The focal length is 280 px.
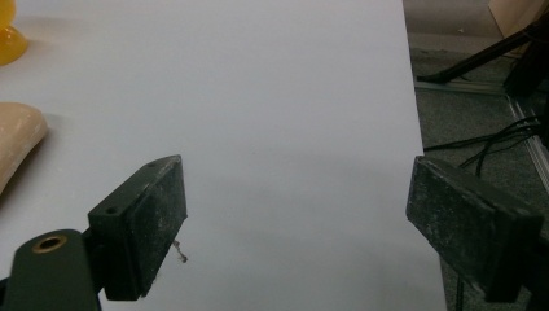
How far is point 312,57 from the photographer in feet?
0.708

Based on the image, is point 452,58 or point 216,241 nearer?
point 216,241

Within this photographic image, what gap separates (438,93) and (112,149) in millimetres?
1350

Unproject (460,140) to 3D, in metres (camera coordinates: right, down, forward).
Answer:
(0.691, -0.054, 1.038)

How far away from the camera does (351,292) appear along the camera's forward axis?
0.109 m

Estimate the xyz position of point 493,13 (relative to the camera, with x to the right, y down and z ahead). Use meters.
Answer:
(1.202, -0.774, 1.528)

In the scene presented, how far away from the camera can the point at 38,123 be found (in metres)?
0.168

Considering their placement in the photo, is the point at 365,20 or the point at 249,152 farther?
the point at 365,20

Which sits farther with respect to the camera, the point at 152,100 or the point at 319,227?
the point at 152,100

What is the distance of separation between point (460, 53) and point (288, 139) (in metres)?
1.589

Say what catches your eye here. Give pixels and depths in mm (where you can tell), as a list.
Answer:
- roll [16,139]: 152 mm
- bowl [8,39]

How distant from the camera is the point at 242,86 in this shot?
7.80 inches

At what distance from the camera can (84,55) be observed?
0.823 ft

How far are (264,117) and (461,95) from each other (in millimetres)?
1323

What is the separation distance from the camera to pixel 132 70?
0.226 metres

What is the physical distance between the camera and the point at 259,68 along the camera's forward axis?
0.212 m

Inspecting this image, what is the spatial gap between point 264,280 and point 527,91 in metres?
1.484

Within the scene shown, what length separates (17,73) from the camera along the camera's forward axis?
240 millimetres
